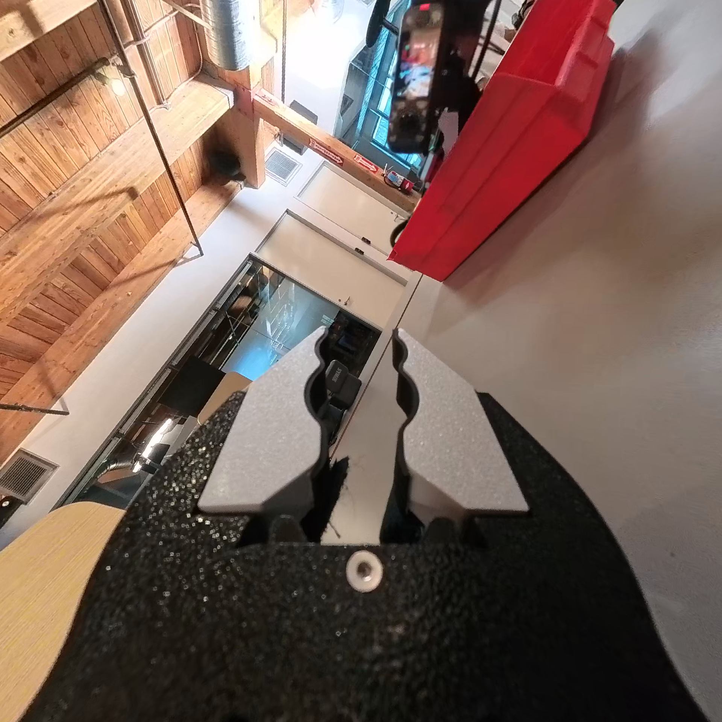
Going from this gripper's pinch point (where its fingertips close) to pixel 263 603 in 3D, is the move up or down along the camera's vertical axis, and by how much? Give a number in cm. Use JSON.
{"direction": "down", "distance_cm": 5.2}

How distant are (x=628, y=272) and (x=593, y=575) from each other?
16.7 centimetres

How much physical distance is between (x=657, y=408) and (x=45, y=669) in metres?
0.63

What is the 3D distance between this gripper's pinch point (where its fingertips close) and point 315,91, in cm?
581.2

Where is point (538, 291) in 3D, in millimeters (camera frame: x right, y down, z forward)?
(134, -53, 229)

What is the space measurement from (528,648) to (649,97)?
360 millimetres

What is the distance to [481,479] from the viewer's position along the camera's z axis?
6.9 cm

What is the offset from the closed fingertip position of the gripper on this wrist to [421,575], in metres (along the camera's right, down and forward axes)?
(0.010, 0.050, -0.103)

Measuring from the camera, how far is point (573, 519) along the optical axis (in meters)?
0.06

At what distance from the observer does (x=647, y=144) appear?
200 millimetres

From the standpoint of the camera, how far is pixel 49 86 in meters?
2.17

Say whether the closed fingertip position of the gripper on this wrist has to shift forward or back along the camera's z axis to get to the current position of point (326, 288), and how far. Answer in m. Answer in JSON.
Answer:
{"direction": "forward", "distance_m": 4.418}

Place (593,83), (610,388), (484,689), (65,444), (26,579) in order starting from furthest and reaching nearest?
(65,444) → (26,579) → (593,83) → (610,388) → (484,689)

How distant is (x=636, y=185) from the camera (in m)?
0.19

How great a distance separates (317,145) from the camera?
138.59 inches

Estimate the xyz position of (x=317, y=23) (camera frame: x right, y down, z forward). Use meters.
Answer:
(-0.555, -4.357, 3.906)

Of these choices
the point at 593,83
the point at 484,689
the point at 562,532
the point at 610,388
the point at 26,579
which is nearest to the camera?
the point at 484,689

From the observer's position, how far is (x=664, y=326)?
12.6 cm

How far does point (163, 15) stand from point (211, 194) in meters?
1.79

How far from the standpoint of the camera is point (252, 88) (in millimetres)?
3236

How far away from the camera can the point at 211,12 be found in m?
2.18

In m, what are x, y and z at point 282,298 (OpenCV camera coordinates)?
(-1.127, -0.900, 4.355)

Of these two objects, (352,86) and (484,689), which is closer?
(484,689)

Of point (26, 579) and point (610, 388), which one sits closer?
point (610, 388)

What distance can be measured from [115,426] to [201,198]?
3144 mm

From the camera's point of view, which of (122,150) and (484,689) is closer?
(484,689)

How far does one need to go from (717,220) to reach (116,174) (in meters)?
3.88
